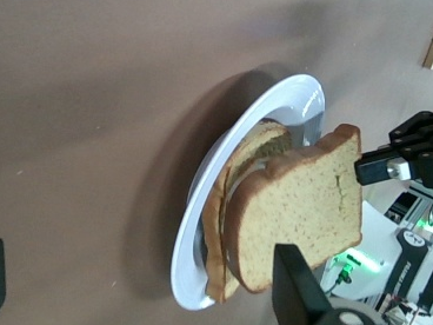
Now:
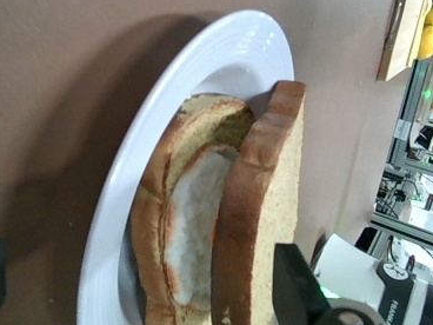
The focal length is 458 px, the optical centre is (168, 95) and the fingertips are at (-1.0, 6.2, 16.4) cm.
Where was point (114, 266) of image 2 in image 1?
[192, 233]
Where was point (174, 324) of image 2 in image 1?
[224, 269]
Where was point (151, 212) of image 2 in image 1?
[215, 202]
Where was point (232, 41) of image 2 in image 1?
[282, 95]
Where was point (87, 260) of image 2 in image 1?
[180, 230]
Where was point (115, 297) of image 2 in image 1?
[191, 251]
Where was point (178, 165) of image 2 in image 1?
[234, 173]
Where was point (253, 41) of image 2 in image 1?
[297, 92]
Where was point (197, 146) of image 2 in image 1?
[248, 160]
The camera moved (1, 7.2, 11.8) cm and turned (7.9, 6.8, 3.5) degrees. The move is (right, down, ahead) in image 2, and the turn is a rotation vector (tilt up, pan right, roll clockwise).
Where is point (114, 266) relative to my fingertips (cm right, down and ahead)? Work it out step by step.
In image 1: (192, 233)
Lens distortion: small
Without the rotation = (192, 233) rotated by (-7.9, -6.8, -3.5) degrees = (148, 305)
Shift in y = 305 - 266 = 39 px
Pixels from centre = 305 - 95 = 210 px
Depth = (focal length · move down - pixels from centre · move ahead) / shift = (458 · 7.2 - 210 · 11.8) / 39 = (3297.6 - 2478) / 39 = 819.6 / 39 = 21.0 cm
Right of the camera = (x - centre x) · depth / focal length = (114 - 168) · 21.0 / 458 = -2.5 cm
Down from the camera = (y - centre y) · depth / focal length = (266 - 95) · 21.0 / 458 = 7.8 cm
Offset = (right, down, depth) - fingertips = (-2.5, 7.8, 21.0) - (-1.0, 6.2, 16.4) = (-1.5, 1.6, 4.6) cm
Between the fingers? no
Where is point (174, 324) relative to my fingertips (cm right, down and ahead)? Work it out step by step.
In image 1: (224, 269)
Lens distortion: small
Without the rotation = (224, 269) rotated by (-7.9, -6.8, -3.5) degrees = (184, 341)
Shift in y = 341 - 324 = 17 px
Pixels from centre = 341 - 95 = 246 px
Depth = (focal length · move down - pixels from centre · move ahead) / shift = (458 · 7.2 - 246 · 11.8) / 17 = (3297.6 - 2902.8) / 17 = 394.8 / 17 = 23.2 cm
Right of the camera = (x - centre x) · depth / focal length = (174 - 168) · 23.2 / 458 = 0.3 cm
Down from the camera = (y - centre y) · depth / focal length = (324 - 95) · 23.2 / 458 = 11.6 cm
Offset = (right, down, depth) - fingertips = (0.3, 11.6, 23.2) - (-1.0, 6.2, 16.4) = (1.3, 5.4, 6.8) cm
Between the fingers? no
